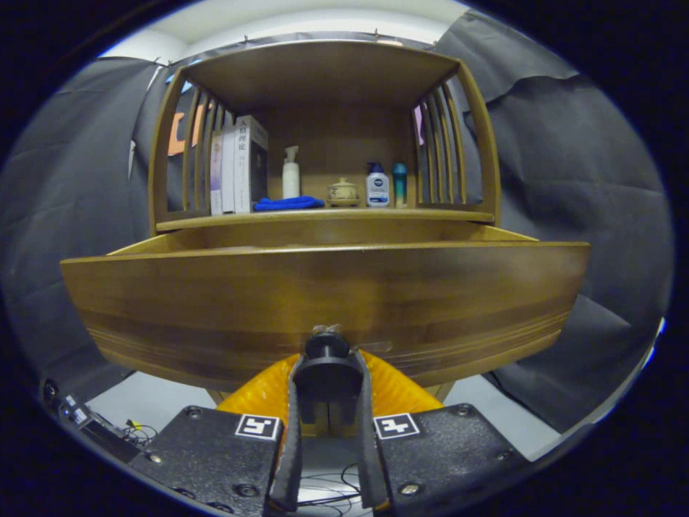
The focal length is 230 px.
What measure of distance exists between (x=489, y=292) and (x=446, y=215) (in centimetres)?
19.8

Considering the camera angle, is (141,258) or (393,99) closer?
(141,258)

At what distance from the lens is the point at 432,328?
14.6cm

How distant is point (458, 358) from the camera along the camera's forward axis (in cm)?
15.7

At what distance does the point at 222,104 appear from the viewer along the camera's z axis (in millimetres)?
414

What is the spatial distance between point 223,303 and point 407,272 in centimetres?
11.4

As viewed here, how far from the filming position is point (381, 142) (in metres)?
0.595

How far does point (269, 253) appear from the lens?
12.3 centimetres

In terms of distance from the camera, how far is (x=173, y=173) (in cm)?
79.4

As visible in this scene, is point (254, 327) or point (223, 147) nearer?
point (254, 327)

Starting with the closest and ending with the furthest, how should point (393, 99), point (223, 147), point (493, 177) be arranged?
point (493, 177) → point (223, 147) → point (393, 99)

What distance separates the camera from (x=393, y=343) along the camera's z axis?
146mm

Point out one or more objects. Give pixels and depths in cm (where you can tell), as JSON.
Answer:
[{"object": "teal bottle", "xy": [398, 185], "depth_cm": 60.7}, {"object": "small lidded pot", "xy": [343, 193], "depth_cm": 55.3}, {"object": "desk", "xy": [326, 218], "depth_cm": 30.5}, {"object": "white pump bottle", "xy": [292, 173], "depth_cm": 55.8}, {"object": "blue cloth", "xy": [288, 204], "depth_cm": 47.8}, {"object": "dark knob", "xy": [327, 345]}]

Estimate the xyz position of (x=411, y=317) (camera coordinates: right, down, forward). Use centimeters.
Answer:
(4.3, 4.4, 14.2)

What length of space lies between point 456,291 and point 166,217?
1.345 ft

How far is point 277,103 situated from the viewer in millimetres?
498

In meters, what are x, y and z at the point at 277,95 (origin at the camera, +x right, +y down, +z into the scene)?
(-0.169, -0.497, 0.445)

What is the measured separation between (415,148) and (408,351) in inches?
24.84
